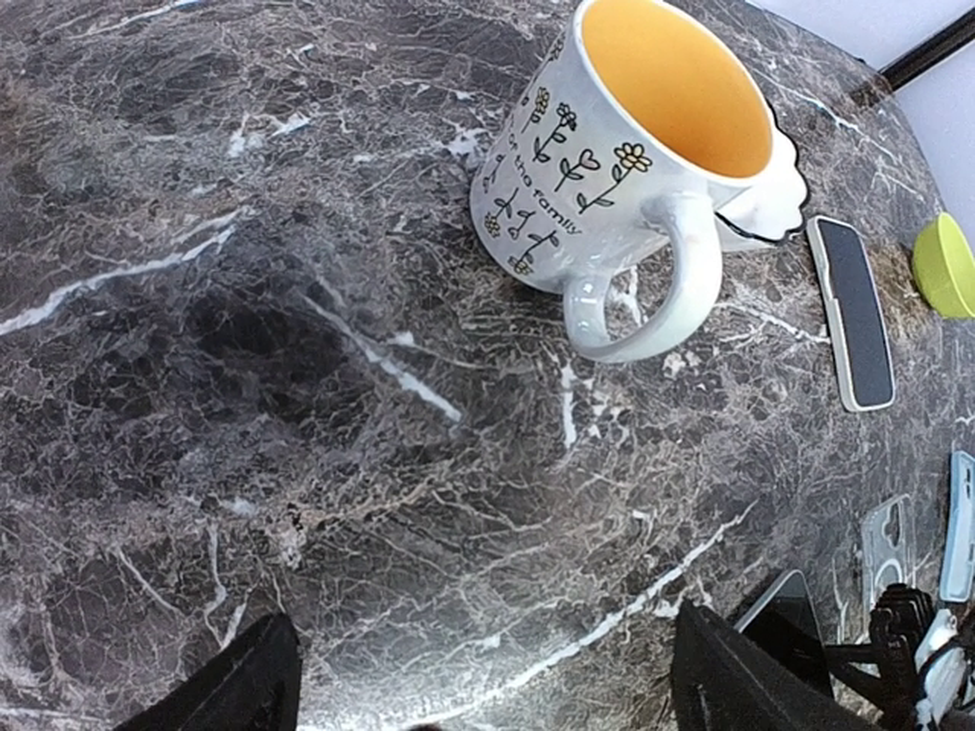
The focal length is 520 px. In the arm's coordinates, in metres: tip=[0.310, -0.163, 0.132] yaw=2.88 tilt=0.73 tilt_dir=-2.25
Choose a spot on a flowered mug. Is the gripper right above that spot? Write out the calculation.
Flowered mug: at (637, 130)
Where the gripper would land: (387, 565)
Error right in the image ≈ 0.048 m
Error up in the image ≈ 0.128 m
Image right, in the arm's axes = (cos(yaw), sin(yaw)) = (cos(2.88), sin(2.88)) = (-0.966, 0.259)
Image up, in the arm's axes = (-sin(yaw), cos(yaw)) = (-0.259, -0.966)
Move = error right · image right + error up · image up = 0.048 · (-0.966, 0.259) + 0.128 · (-0.259, -0.966) = (-0.080, -0.111) m
Goal = tip + move = (0.310, -0.163) + (-0.080, -0.111) = (0.230, -0.274) m
Length of the move = √((-0.080)² + (-0.111)²) = 0.137 m
Lined up (within 0.02 m)? 0.137 ≥ 0.02, so no
